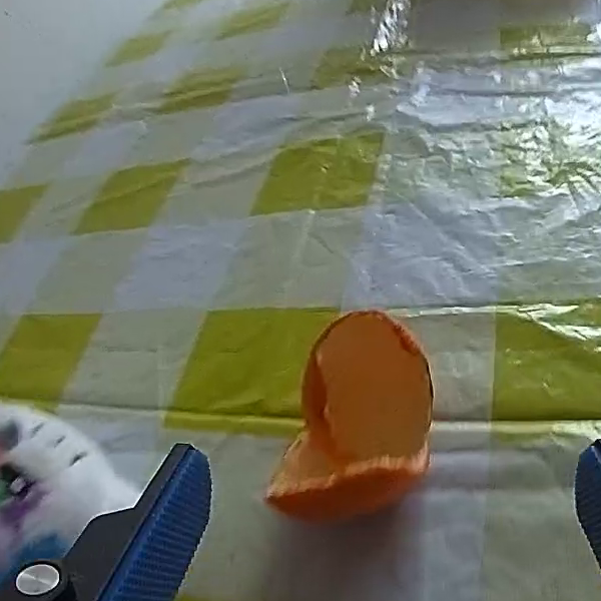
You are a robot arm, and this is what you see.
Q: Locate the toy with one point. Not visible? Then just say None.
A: (6, 487)
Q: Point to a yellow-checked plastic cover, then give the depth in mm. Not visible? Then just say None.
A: (487, 166), 261 millimeters
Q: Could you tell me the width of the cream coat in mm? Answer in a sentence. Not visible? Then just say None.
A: None
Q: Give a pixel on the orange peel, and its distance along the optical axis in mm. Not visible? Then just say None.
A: (362, 437), 152 millimeters
